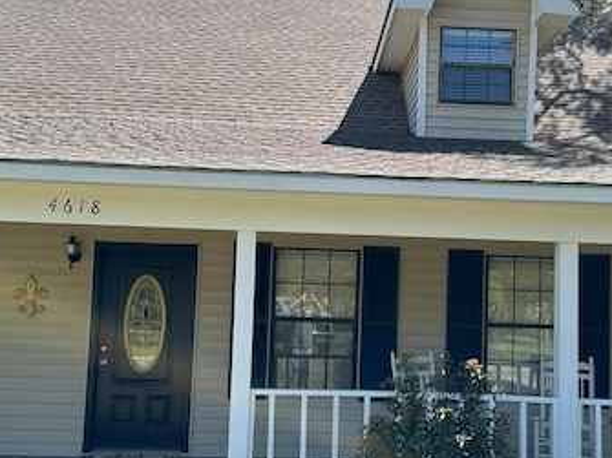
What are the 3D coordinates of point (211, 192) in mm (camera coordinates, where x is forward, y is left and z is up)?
(5636, 685, 263)

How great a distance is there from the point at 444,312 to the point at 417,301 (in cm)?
30

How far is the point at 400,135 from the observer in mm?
6902

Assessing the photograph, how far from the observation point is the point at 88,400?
7581 millimetres

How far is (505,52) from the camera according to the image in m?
7.28

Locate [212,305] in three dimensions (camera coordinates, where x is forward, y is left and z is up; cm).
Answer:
(771, 93, -77)

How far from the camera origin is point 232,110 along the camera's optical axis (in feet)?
23.6

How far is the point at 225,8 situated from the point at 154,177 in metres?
5.20

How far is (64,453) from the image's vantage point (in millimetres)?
7533

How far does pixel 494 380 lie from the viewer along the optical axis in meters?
7.44

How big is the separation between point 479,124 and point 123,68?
370 cm

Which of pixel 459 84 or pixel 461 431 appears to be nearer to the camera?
pixel 461 431

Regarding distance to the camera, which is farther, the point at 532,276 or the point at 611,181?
the point at 532,276

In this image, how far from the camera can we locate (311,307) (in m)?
7.65

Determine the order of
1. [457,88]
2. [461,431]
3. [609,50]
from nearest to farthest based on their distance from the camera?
1. [461,431]
2. [457,88]
3. [609,50]

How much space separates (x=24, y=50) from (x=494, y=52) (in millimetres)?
4923

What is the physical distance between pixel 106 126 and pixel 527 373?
460cm

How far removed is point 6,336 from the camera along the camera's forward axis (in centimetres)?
766

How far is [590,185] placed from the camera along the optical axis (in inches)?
207

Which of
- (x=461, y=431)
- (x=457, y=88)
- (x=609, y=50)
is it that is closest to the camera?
(x=461, y=431)

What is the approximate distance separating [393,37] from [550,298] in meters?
3.09

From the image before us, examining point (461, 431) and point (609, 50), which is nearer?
point (461, 431)

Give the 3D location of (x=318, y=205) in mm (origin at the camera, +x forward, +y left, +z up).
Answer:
(5599, -100, 172)
